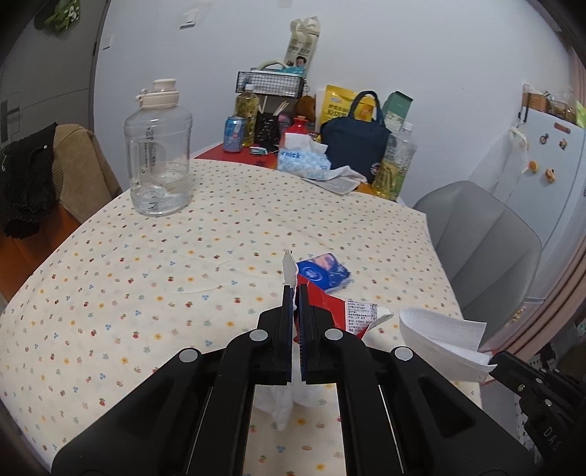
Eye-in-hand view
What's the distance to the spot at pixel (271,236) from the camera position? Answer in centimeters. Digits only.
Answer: 35.8
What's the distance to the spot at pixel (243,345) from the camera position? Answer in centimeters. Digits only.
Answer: 7.2
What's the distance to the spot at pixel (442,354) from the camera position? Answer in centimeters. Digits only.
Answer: 12.5
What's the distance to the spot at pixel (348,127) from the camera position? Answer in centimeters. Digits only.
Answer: 61.2
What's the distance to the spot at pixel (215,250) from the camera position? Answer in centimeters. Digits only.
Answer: 30.7
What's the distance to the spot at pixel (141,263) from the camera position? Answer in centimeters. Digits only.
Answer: 25.2
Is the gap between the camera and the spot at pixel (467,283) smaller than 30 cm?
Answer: nope
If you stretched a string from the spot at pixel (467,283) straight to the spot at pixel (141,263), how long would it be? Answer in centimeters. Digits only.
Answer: 77.7
